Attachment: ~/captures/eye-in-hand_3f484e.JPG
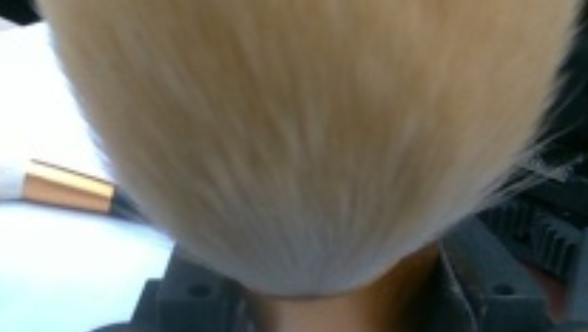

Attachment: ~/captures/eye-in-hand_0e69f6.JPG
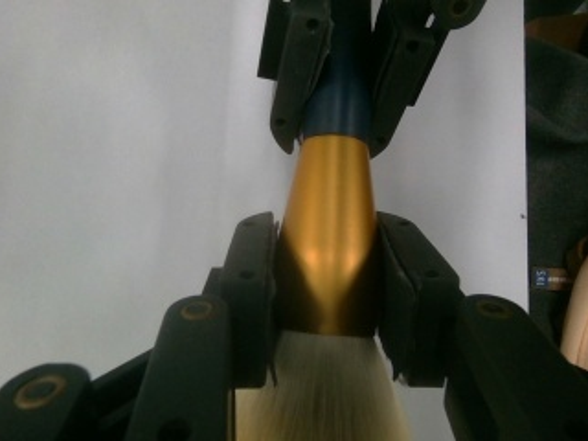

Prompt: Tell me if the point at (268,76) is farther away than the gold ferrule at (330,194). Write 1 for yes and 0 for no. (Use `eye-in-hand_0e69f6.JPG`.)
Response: 1

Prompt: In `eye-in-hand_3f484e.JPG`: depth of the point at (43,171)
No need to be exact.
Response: 0.32 m

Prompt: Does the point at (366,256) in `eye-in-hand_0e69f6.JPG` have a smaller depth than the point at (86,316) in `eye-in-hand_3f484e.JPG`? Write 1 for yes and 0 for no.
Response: 1

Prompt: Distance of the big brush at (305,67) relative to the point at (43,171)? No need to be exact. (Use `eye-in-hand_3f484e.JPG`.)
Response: 0.30 m

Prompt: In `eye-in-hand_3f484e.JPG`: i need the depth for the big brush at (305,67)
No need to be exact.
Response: 0.05 m

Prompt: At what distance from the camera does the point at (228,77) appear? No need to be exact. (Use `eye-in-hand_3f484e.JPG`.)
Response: 0.05 m

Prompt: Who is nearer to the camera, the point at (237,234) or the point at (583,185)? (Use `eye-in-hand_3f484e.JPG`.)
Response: the point at (237,234)

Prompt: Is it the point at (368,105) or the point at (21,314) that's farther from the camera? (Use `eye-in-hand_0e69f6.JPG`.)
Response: the point at (21,314)

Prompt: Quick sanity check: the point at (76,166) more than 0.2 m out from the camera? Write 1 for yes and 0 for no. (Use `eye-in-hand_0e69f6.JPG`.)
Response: 0

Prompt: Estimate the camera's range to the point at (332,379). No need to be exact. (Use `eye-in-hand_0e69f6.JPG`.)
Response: 0.07 m

